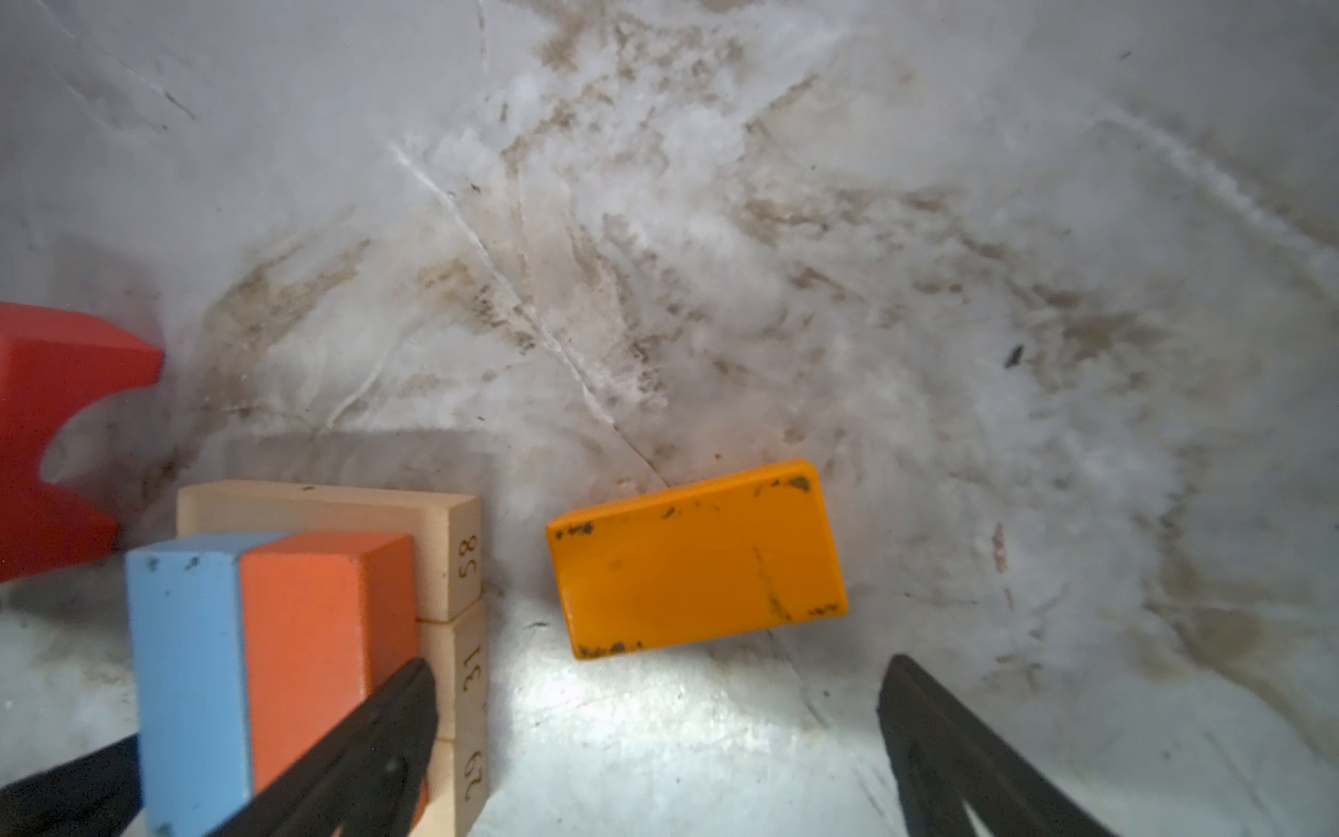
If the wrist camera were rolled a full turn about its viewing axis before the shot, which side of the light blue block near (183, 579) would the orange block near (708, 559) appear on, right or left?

right

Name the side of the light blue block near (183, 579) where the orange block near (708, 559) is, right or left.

right

